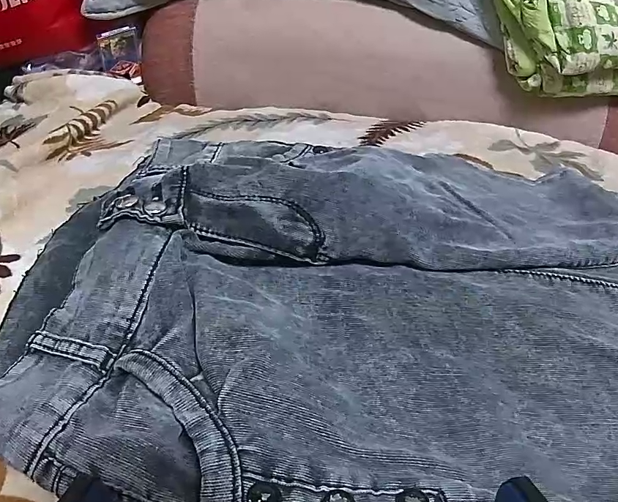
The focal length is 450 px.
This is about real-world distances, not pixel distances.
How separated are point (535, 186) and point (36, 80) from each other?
694mm

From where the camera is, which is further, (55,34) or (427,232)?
(55,34)

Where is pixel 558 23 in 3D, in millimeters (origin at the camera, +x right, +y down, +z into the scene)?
(322, -323, 480)

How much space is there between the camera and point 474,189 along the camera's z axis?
40.0cm

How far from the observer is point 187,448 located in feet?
0.542

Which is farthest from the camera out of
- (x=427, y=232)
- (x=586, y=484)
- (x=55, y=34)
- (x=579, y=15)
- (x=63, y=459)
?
(x=55, y=34)

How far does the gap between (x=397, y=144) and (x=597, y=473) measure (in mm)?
391

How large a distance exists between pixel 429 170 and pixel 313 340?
0.226 m

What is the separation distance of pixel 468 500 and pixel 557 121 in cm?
61.5

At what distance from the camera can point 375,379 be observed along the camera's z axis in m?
0.224

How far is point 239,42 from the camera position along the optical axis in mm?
587

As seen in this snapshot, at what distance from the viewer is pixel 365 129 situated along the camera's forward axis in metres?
0.528

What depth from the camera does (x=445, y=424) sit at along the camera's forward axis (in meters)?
0.204

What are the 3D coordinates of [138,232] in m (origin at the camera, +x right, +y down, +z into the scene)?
(-0.109, -0.015, 0.276)

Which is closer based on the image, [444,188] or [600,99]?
[444,188]

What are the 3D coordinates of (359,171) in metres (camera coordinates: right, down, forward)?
(0.034, -0.055, 0.304)

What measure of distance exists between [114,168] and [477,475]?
0.411 m

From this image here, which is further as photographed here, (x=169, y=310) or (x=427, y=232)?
(x=427, y=232)

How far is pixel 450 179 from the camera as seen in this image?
403mm

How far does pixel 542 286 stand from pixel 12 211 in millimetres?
432

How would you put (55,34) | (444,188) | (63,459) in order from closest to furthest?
1. (63,459)
2. (444,188)
3. (55,34)

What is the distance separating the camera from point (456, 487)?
0.167 m

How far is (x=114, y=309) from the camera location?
8.93 inches
